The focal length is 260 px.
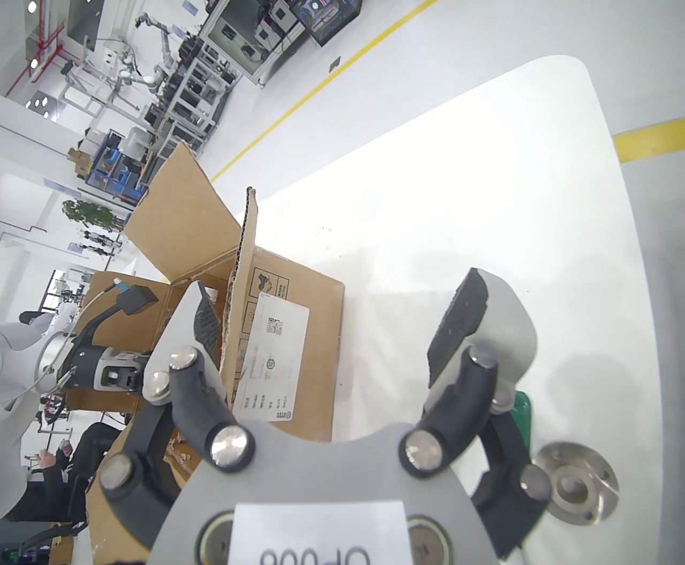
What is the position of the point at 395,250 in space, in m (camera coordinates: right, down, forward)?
(0.079, -0.025, 0.345)

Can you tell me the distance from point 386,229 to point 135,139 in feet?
20.650

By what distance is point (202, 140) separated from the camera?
457.2 centimetres

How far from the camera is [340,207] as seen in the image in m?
0.456

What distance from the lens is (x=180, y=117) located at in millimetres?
4285

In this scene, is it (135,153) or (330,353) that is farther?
(135,153)

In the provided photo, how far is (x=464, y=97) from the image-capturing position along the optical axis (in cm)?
34.1

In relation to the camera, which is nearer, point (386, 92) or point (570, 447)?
point (570, 447)

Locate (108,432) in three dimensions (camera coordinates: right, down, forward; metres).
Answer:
(-1.551, 1.124, 1.624)

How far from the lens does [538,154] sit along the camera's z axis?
25.5 cm

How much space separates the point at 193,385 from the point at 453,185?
335mm

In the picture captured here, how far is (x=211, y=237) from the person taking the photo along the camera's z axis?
305 mm

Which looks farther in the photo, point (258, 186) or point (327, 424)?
point (258, 186)

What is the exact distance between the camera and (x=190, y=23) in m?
4.366

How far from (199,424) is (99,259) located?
809.9 cm

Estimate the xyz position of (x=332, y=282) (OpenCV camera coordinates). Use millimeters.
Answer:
(-6, 19, 373)

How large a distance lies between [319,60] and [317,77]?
0.258 metres

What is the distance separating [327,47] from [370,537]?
3.133 metres

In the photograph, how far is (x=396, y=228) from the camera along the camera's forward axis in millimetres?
354

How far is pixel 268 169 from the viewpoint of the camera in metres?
2.344

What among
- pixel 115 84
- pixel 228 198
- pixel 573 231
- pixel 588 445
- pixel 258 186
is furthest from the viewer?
pixel 115 84

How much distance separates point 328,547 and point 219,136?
193.75 inches

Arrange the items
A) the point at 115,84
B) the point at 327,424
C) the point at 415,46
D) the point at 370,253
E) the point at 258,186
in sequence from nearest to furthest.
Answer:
1. the point at 327,424
2. the point at 370,253
3. the point at 415,46
4. the point at 258,186
5. the point at 115,84
